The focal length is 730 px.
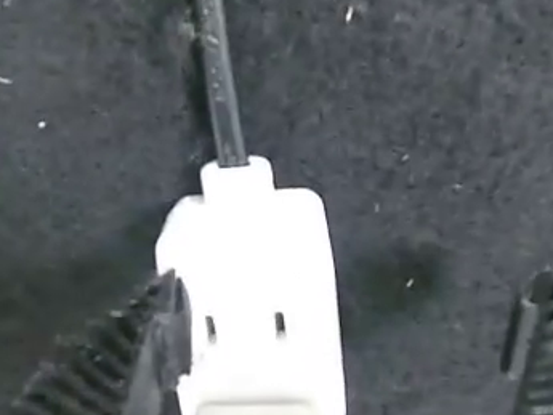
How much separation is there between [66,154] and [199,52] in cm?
3.0

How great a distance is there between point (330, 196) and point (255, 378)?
0.03 m

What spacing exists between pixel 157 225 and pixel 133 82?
2.7cm

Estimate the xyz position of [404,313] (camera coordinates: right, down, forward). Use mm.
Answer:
(24, 20, 140)

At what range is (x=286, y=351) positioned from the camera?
4.78 inches

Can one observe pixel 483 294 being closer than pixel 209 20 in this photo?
No

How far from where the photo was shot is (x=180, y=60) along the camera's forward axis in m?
0.12

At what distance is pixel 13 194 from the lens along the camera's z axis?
0.420ft

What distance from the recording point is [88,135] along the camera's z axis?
122 mm

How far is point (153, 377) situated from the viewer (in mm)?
111

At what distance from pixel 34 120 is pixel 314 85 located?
0.156ft

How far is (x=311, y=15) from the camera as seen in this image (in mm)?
113

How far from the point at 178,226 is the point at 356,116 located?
3.5cm

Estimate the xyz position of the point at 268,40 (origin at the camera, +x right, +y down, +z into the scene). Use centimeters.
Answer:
(-0.1, -2.6, 11.5)

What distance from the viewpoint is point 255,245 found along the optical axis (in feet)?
0.40

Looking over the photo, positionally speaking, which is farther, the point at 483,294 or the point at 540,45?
the point at 483,294

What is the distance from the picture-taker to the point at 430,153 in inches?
4.88

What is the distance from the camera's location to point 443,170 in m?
0.13

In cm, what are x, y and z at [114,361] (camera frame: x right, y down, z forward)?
(-2.3, 2.2, 10.4)

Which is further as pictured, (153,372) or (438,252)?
(438,252)

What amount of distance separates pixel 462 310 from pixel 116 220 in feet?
0.22
